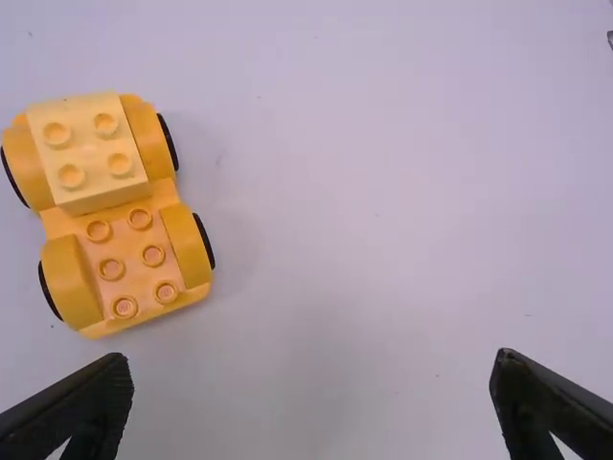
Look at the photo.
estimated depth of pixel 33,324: 15.1 cm
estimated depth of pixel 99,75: 17.9 cm
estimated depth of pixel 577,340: 23.6 cm
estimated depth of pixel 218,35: 20.3 cm
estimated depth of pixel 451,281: 21.6 cm
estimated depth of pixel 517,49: 27.6 cm
